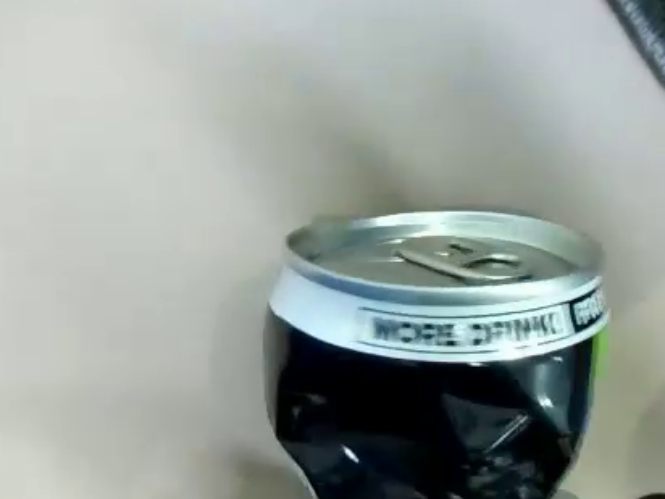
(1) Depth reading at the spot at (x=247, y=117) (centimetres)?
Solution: I'd estimate 13.0 centimetres.
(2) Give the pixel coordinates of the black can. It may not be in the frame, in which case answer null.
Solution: (x=436, y=383)
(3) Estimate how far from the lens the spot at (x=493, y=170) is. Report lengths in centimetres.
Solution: About 13.1 centimetres.
